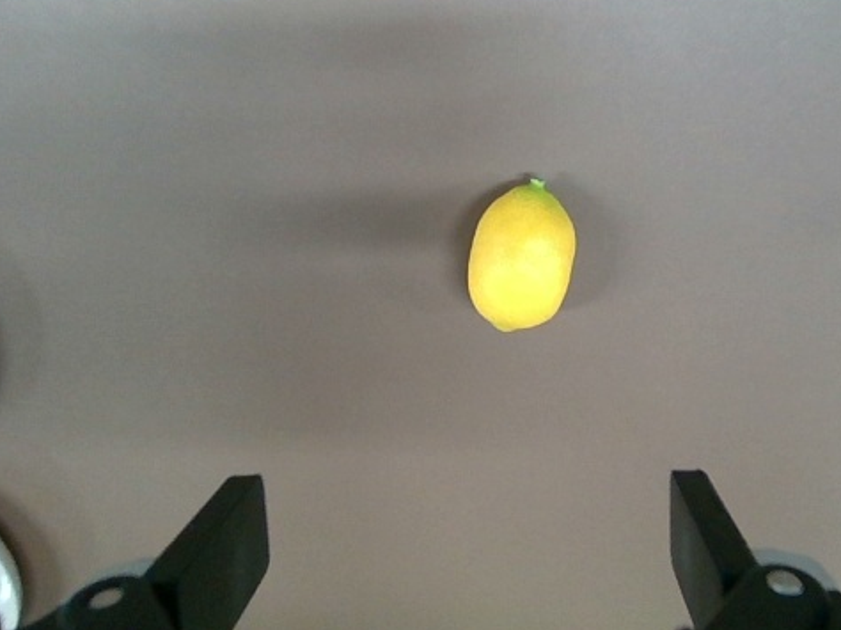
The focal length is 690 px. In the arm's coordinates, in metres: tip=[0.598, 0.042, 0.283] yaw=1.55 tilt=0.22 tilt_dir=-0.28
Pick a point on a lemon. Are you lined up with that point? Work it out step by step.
Lemon: pixel (520, 263)
Spot straight below the gripper: (515, 198)
Gap right in the image ≈ 0.004 m
Gap up in the image ≈ -0.030 m
Image right, in the arm's axes = (cos(yaw), sin(yaw)) = (cos(1.55), sin(1.55)) = (0.021, 1.000)
Image up, in the arm's axes = (-sin(yaw), cos(yaw)) = (-1.000, 0.021)
Move = gap right * image right + gap up * image up = 0.004 * (0.021, 1.000) + (-0.030) * (-1.000, 0.021) = (0.030, 0.003) m
New position = tip + move = (0.598, 0.042) + (0.030, 0.003) = (0.628, 0.045) m
Distance to move = sqrt(0.030^2 + 0.003^2) = 0.030 m
Lined up (within 0.02 m)? 0.030 >= 0.02, so no
